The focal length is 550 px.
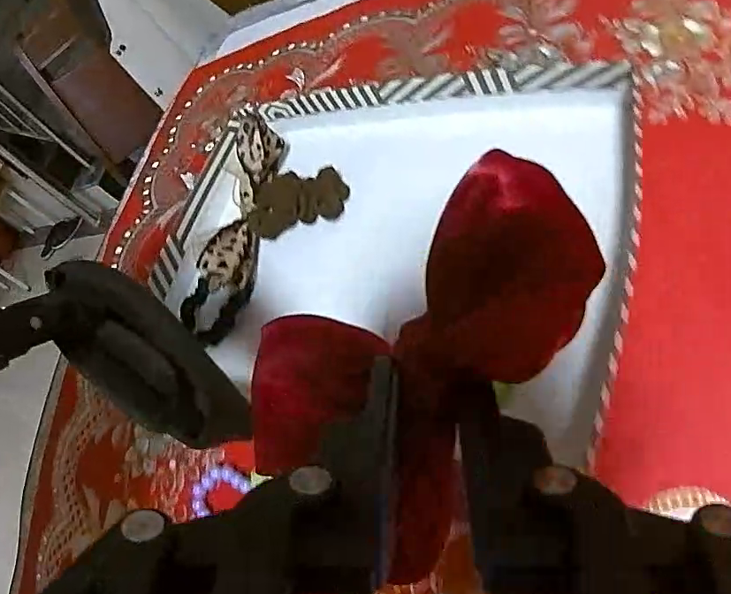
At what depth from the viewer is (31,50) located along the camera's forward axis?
971 mm

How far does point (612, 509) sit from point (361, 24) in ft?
1.678

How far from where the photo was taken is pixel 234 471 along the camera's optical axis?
316 millimetres

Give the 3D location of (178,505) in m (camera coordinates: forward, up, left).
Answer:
(0.335, -0.143, 0.129)

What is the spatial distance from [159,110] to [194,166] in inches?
25.85

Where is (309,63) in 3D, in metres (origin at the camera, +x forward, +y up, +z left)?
(0.493, 0.226, 0.058)

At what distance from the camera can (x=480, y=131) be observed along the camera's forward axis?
1.107 ft

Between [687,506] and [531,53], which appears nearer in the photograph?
[687,506]

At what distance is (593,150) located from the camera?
0.946 ft

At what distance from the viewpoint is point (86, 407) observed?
43.4 centimetres

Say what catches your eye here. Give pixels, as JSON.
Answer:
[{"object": "dark red velvet bow", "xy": [506, 250]}]

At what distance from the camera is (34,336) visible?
179mm

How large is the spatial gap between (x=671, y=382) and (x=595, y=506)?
0.589 ft

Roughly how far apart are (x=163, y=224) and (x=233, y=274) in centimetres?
17.7

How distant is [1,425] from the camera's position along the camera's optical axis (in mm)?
2088

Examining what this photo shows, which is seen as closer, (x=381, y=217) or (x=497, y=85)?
(x=497, y=85)

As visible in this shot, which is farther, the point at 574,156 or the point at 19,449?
the point at 19,449

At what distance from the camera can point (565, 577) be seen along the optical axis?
0.067 meters
